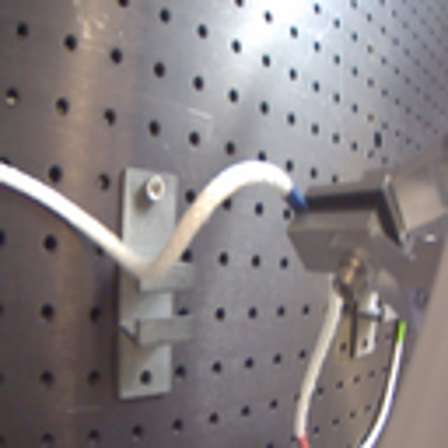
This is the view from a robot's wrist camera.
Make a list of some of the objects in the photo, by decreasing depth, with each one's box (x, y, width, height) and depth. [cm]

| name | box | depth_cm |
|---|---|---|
| metal bolt | [144, 175, 20, 28] | 18.2 |
| white wire | [0, 161, 294, 123] | 13.2 |

